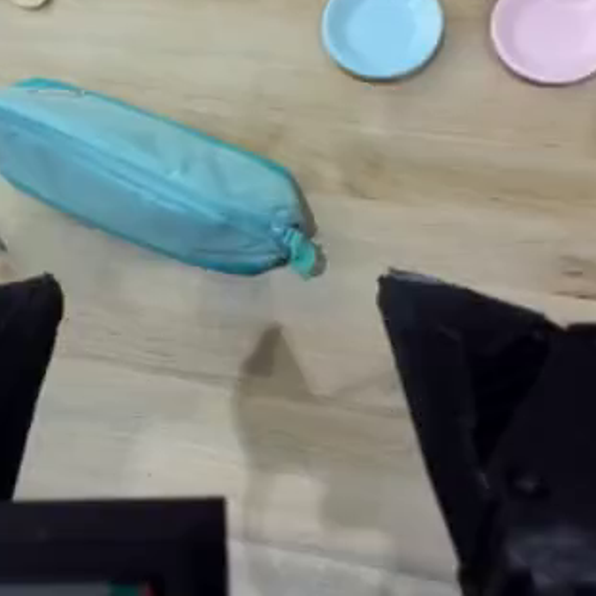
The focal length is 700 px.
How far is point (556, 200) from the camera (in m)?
0.444
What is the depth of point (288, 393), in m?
0.447
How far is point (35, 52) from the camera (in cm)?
52.7
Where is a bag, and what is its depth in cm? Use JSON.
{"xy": [179, 192], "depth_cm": 38.9}
